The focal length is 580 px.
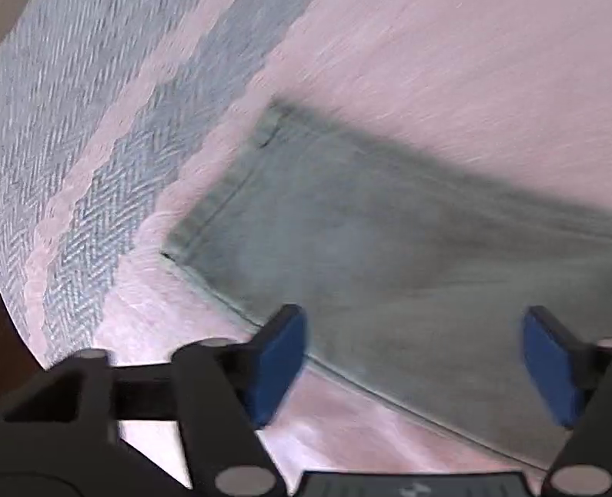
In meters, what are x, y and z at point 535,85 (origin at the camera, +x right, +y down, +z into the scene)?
(0.161, -0.116, 0.375)

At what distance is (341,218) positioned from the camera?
35.9cm

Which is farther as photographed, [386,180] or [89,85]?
[89,85]

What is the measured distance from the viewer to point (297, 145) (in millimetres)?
390

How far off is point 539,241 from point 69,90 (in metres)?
0.42

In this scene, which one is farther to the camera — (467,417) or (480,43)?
(480,43)

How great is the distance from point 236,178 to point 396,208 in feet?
0.37

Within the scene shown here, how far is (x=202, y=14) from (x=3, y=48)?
0.26m

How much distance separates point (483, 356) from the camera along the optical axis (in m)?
0.29

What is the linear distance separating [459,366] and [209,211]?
19.5 cm

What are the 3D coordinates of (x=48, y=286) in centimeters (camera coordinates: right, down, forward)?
(-20.5, 3.3, 42.5)

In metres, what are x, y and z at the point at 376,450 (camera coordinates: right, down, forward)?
(0.035, 0.112, 0.303)

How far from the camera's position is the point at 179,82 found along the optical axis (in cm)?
45.1

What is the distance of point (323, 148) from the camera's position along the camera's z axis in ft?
1.25

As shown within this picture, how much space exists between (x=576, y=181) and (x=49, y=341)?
39.9 cm

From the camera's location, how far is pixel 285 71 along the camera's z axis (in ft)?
1.40

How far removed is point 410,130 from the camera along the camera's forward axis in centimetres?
38.4

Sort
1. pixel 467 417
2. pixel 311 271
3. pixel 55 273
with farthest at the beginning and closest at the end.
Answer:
pixel 55 273 > pixel 311 271 > pixel 467 417

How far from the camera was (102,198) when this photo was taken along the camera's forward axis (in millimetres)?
429

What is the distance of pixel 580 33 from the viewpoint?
383 millimetres

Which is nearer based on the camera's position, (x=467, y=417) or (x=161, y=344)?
(x=467, y=417)

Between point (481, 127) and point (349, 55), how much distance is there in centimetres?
12.0

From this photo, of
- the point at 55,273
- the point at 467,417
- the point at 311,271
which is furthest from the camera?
the point at 55,273
